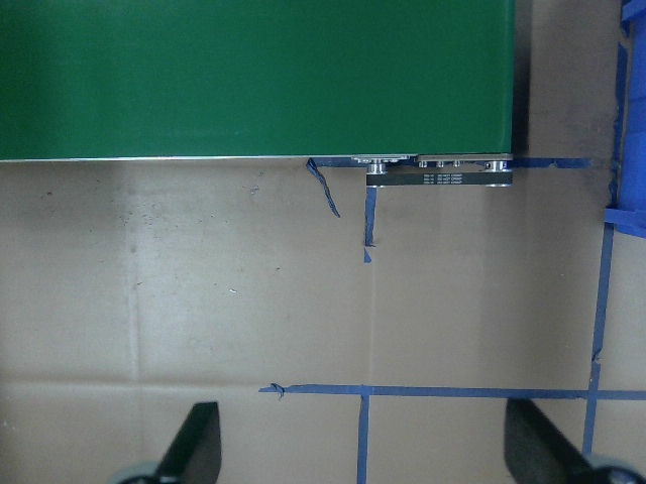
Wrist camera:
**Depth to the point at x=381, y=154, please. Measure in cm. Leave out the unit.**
39.5

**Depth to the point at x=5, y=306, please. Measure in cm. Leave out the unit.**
50.0

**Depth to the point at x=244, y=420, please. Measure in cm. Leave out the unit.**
50.9

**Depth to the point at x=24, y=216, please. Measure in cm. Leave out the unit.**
48.6

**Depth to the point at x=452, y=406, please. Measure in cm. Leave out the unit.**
49.8

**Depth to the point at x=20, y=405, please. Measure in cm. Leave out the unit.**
51.5

